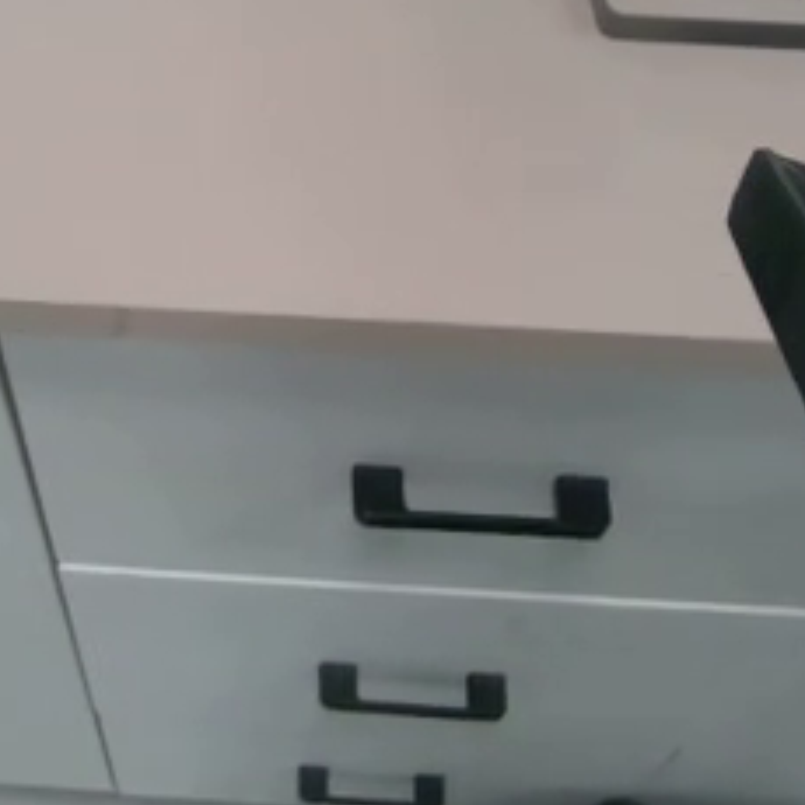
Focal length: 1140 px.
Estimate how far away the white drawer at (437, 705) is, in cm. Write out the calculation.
Real size ≈ 36.6 cm
Endpoints: (88, 684), (724, 724)
Apparent size = sqrt((724 - 88)^2 + (724 - 684)^2) = 637 px
Distance = focal length * real size / apparent size = 1140 * 36.6 / 637 = 65.5 cm
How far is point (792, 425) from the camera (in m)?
0.39
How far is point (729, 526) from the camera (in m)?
0.46
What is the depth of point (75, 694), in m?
0.66
